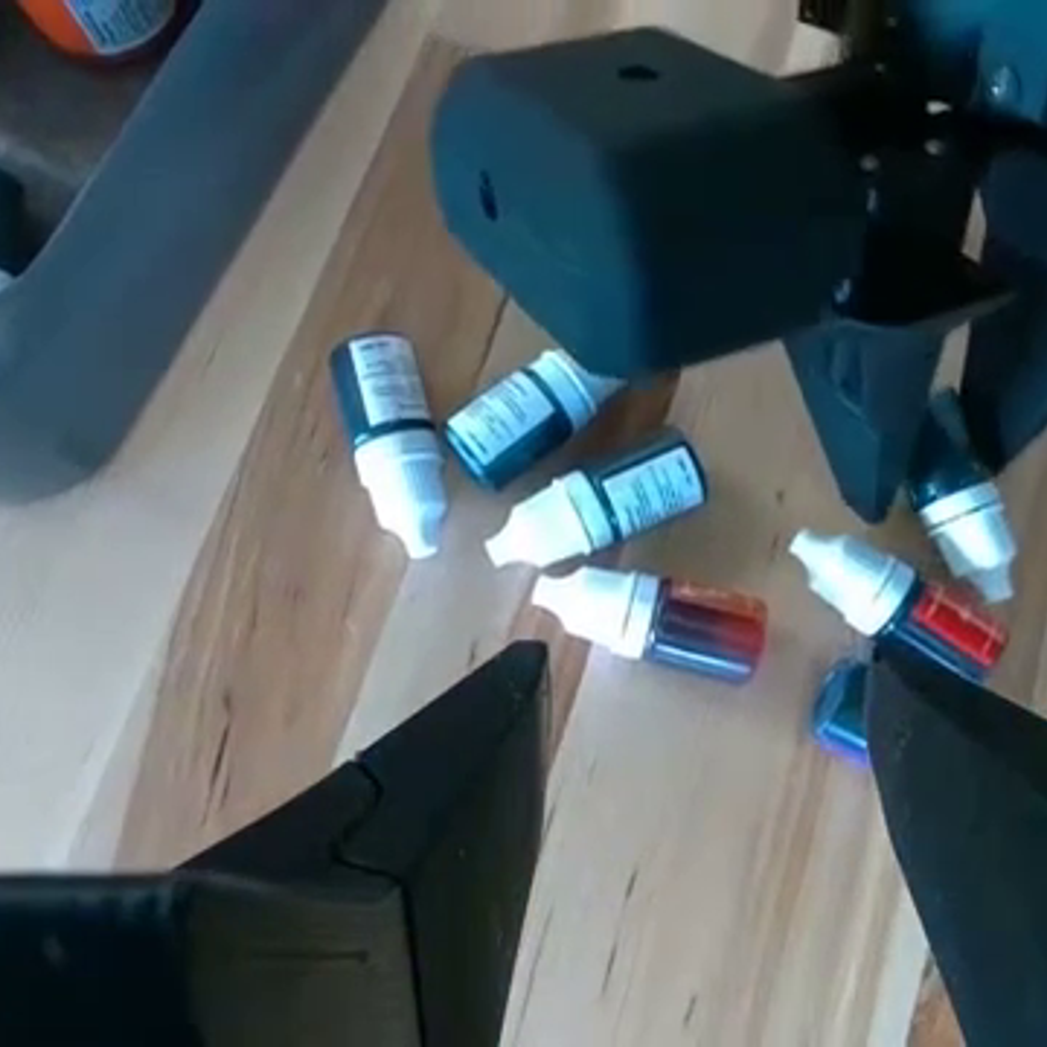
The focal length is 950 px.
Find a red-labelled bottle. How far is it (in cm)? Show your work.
Position in the image: (687, 626)
Edge pixels: (532, 592), (762, 644)
Apparent size = sqrt((762 - 532)**2 + (644 - 592)**2) = 236 px
Actual size ~ 4.9 cm
Distance = focal length * actual size / apparent size = 950 * 4.9 / 236 = 19.7 cm
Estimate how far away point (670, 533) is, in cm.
21.4
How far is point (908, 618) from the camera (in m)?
0.197
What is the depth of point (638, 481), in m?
0.197
